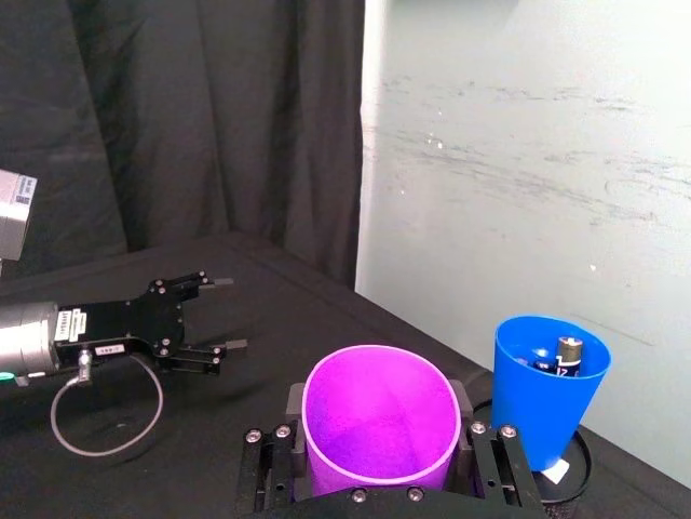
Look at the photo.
how far apart pixel (539,435) and the bright blue tapered plastic tumbler seen at (547,396) 3.2 cm
I want to know how far pixel (105,341) is from pixel (176,486). 13.6 cm
